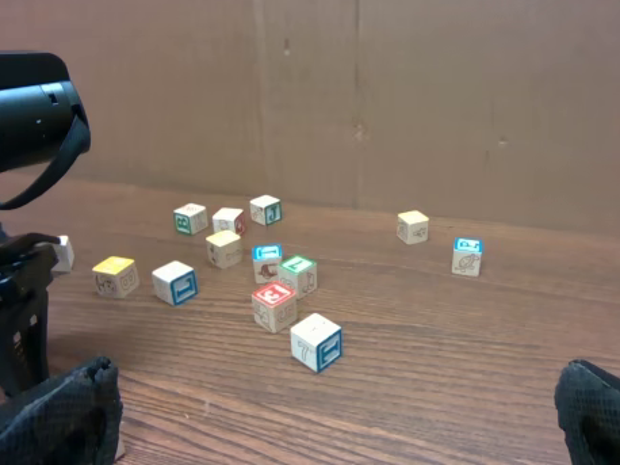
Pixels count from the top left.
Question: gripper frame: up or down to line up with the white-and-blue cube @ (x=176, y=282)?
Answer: Down.

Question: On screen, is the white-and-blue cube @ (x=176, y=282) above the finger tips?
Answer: Yes.

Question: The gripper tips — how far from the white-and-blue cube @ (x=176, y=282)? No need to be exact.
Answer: 379 mm.

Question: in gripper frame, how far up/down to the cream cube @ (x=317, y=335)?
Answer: Down 159 mm.

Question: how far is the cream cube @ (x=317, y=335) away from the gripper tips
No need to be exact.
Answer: 264 mm.

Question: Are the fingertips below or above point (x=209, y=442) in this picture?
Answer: Above.

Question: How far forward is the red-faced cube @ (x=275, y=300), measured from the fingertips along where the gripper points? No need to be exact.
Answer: 258 mm.

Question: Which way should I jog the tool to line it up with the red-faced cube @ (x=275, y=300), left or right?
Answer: Left.

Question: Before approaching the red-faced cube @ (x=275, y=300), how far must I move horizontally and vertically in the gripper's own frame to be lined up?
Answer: Left 67 mm, down 160 mm.

